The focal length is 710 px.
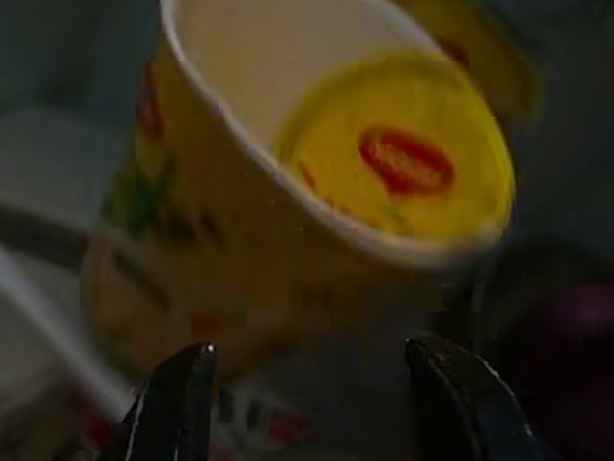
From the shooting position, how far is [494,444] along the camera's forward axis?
0.256 feet

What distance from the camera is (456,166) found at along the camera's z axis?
6.33 inches

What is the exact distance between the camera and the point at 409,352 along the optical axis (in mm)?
105

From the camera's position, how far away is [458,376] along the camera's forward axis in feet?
0.297

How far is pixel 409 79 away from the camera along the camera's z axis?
0.170m

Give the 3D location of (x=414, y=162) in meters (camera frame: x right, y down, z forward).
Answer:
(0.024, -0.015, 0.162)

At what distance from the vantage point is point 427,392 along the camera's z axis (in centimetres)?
9.5

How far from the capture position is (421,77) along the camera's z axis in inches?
6.67

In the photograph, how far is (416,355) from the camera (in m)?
0.100

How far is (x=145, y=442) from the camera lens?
0.078 metres

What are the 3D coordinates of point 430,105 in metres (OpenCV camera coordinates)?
(0.028, -0.029, 0.167)
